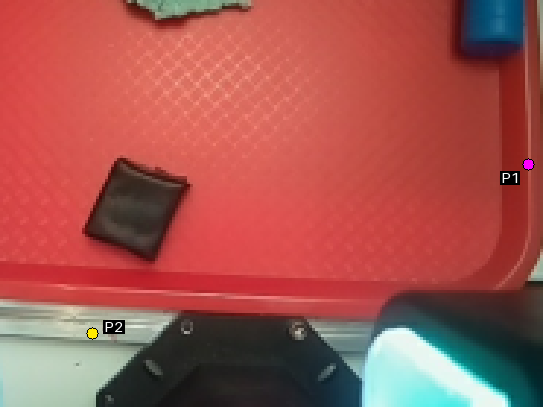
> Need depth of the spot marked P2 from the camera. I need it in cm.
28.4
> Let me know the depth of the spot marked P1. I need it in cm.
31.2
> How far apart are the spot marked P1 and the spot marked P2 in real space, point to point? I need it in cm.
27.1
